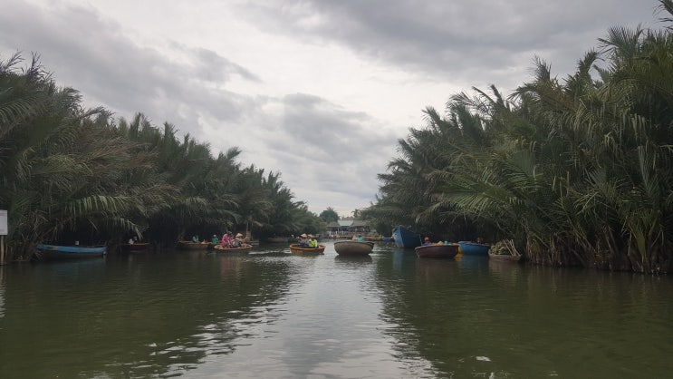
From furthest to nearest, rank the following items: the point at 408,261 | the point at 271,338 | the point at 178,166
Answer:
the point at 178,166
the point at 408,261
the point at 271,338

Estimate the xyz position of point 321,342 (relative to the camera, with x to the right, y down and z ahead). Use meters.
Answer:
(-0.22, 2.22, 7.28)

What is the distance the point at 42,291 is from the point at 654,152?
16270 millimetres

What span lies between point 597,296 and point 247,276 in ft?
34.7

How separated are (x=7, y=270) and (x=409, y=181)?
89.3ft

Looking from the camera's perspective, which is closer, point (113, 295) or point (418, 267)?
point (113, 295)

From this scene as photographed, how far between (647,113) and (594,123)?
4.35 feet

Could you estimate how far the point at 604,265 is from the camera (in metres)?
17.3

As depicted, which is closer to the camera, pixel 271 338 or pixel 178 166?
pixel 271 338

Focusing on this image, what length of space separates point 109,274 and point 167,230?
22.3 meters

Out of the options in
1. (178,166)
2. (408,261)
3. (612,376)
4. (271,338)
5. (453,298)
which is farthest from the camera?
(178,166)

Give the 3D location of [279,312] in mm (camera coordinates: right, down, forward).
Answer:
(-1117, 2403, 9789)

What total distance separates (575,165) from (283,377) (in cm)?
1396

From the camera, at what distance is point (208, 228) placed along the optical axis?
45188 mm

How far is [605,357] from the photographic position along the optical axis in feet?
20.8

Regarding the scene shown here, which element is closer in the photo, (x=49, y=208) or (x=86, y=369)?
(x=86, y=369)

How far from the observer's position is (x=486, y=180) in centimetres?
1905

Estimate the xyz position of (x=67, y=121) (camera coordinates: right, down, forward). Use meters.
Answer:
(-10.54, -2.64, 19.59)

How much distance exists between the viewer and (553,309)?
9.94 metres

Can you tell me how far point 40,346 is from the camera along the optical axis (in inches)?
266

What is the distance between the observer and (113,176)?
23094 mm

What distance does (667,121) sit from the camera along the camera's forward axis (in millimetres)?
13891

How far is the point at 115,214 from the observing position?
83.1 ft
